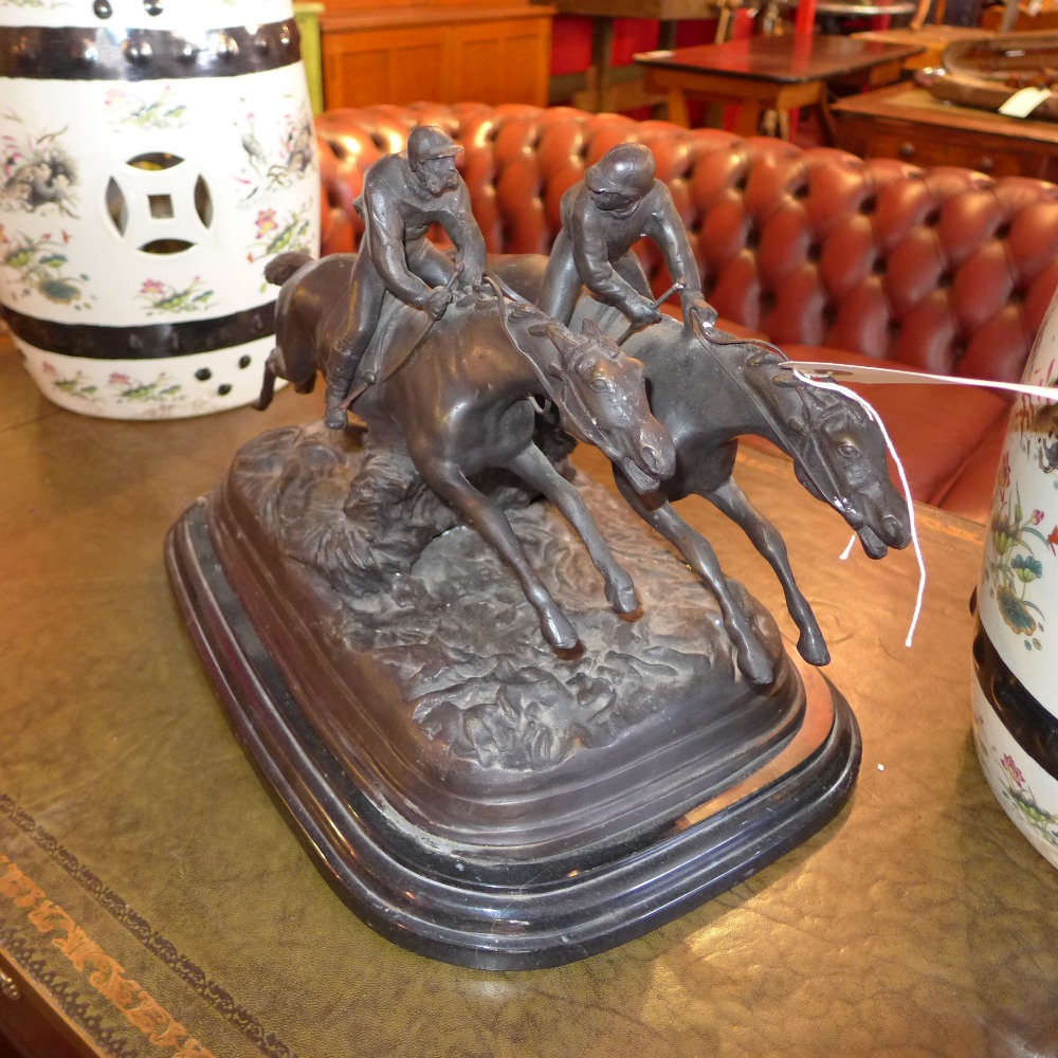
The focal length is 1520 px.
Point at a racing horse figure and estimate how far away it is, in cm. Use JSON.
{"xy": [708, 445], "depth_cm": 72.9}
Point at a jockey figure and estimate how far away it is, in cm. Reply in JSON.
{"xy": [404, 250], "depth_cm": 77.7}
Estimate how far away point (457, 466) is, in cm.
77.9
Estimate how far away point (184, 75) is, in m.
0.987
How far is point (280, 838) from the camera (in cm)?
78.8
